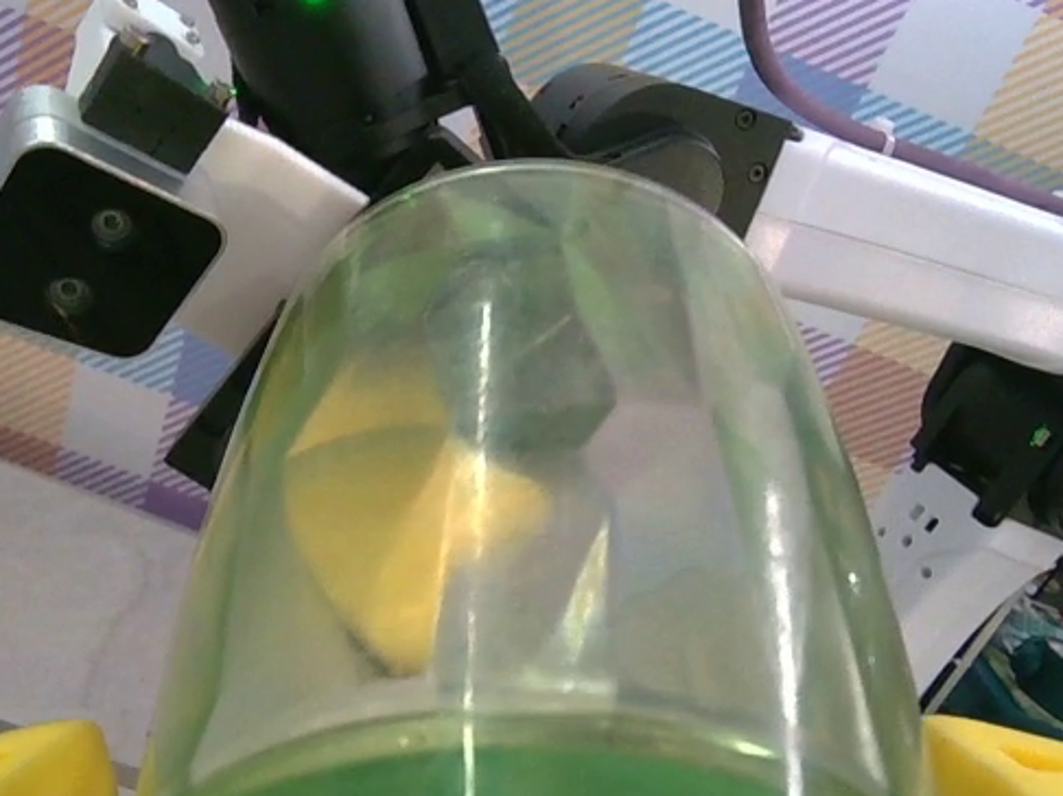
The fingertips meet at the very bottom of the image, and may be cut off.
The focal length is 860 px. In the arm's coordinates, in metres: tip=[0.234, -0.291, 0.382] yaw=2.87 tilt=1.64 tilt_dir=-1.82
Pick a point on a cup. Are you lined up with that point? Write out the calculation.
Cup: pixel (550, 574)
Where the gripper would land if it went straight down: below the picture
Gap right in the picture ≈ -0.009 m
Gap up in the picture ≈ -0.022 m, ignoring height (the point only appears above the landing spot because of the viewpoint)
Picture right, in the arm's axes = (cos(yaw), sin(yaw)) = (cos(2.87), sin(2.87)) = (-0.963, 0.268)
Picture up, in the arm's axes = (-sin(yaw), cos(yaw)) = (-0.268, -0.963)
Move = gap right × picture right + gap up × picture up = -0.009 × (-0.963, 0.268) + (-0.022) × (-0.268, -0.963) = (0.015, 0.019) m
Target = tip + move = (0.234, -0.291) + (0.015, 0.019) = (0.249, -0.272) m
Distance to move = √(0.015² + 0.019²) = 0.024 m
Lined up (within 0.02 m)? 0.024 ≥ 0.02, so no
